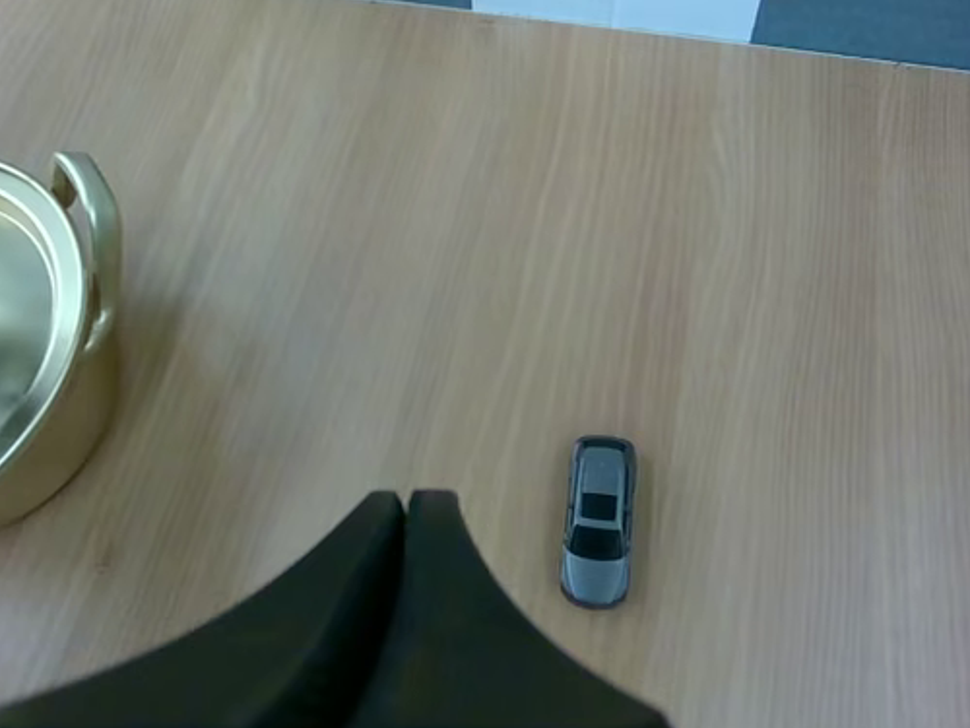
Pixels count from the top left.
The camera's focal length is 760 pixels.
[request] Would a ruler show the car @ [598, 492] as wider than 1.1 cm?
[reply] Yes
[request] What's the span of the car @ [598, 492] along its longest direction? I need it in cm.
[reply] 6.5 cm or so.
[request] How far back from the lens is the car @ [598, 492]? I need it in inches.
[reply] I'd say 11.7 in.
